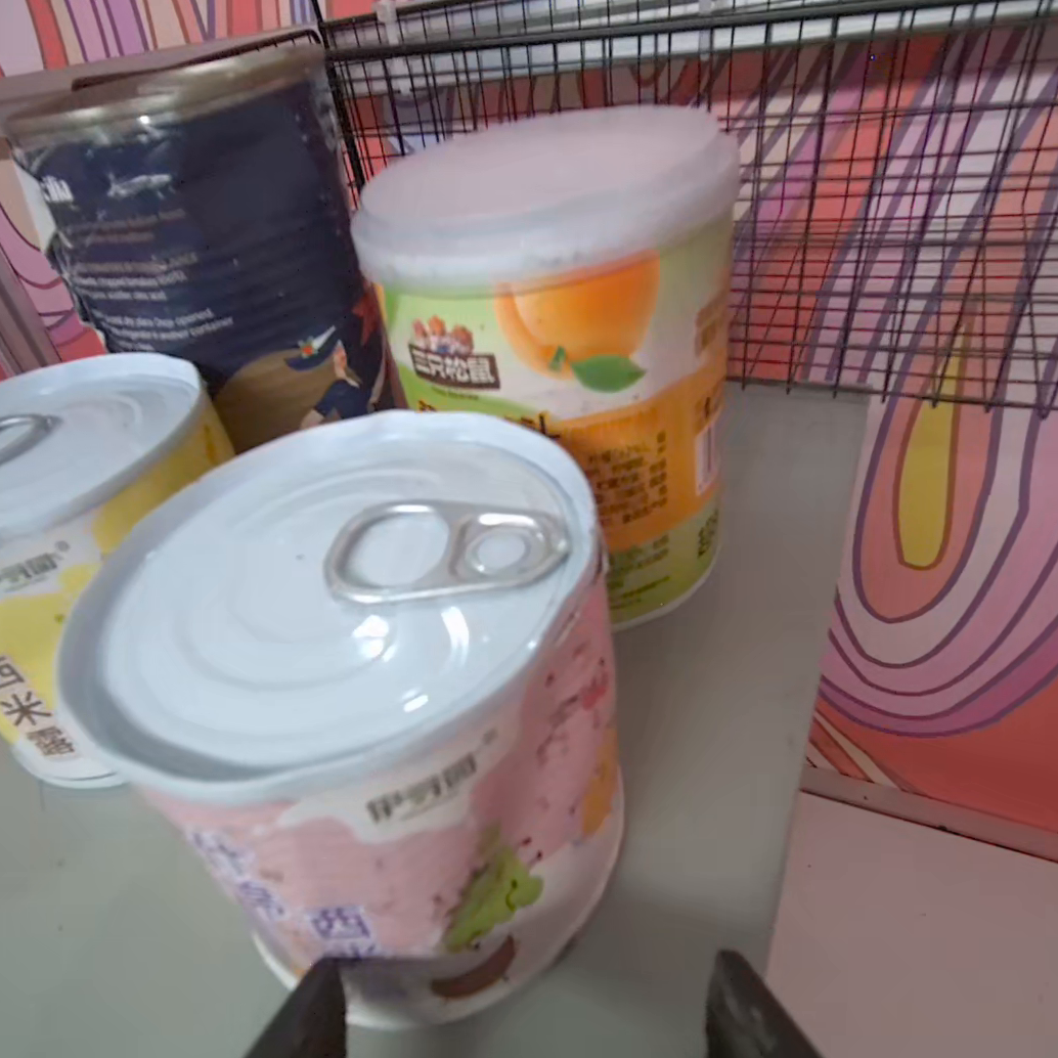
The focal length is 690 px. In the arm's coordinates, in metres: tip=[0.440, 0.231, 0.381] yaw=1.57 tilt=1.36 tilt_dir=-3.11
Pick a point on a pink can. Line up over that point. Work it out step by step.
Pink can: pixel (357, 669)
Spot straight below the gripper: (522, 1046)
Offset right in the image ≈ -0.012 m
Offset up in the image ≈ 0.018 m
Image right, in the arm's axes = (cos(yaw), sin(yaw)) = (cos(1.57), sin(1.57)) = (0.001, 1.000)
Image up, in the arm's axes = (-sin(yaw), cos(yaw)) = (-1.000, 0.001)
Move = offset right × image right + offset up × image up = -0.012 × (0.001, 1.000) + 0.018 × (-1.000, 0.001) = (-0.018, -0.012) m
Target = tip + move = (0.440, 0.231) + (-0.018, -0.012) = (0.422, 0.219) m
Length of the move = √((-0.018)² + (-0.012)²) = 0.022 m
Lined up to begin with (within 0.02 m)? 0.022 ≥ 0.02, so no
